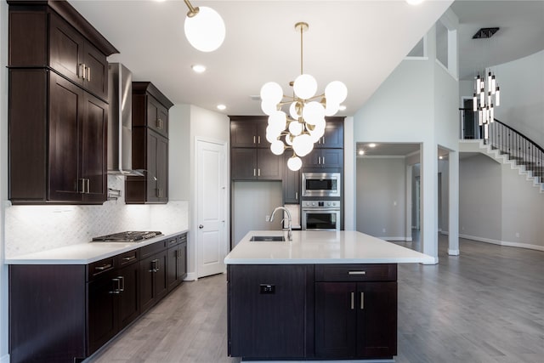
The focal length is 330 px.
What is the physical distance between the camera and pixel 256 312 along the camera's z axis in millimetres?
2465

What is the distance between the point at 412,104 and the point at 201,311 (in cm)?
545

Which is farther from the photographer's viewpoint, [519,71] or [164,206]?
[519,71]

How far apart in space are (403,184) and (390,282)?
768 centimetres

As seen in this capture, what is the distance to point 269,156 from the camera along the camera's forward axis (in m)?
5.95

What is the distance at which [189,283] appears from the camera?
5012 millimetres

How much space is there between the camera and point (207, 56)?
3.34 meters

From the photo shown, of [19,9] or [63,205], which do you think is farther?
[63,205]

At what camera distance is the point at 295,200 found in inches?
233

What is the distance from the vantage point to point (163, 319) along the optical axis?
3.54m

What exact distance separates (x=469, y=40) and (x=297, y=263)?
345 inches

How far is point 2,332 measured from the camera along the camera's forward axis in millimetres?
2326

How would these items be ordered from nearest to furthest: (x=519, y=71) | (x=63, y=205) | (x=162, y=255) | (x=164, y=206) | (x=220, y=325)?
(x=63, y=205) → (x=220, y=325) → (x=162, y=255) → (x=164, y=206) → (x=519, y=71)

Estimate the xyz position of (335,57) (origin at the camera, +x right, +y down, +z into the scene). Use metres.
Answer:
(0.65, -1.28, 3.37)

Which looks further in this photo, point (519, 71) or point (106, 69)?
point (519, 71)

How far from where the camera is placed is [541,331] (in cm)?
321

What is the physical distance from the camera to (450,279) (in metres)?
5.24

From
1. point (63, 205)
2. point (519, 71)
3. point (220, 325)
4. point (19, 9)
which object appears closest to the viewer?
point (19, 9)

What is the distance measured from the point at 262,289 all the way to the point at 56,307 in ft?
5.10

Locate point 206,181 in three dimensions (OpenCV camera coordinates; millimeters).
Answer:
(-1076, 0, 5410)

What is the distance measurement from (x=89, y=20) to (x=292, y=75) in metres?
2.14

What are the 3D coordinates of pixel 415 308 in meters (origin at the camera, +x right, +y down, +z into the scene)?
(1.69, 1.50, 3.87)

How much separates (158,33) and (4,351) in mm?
2730
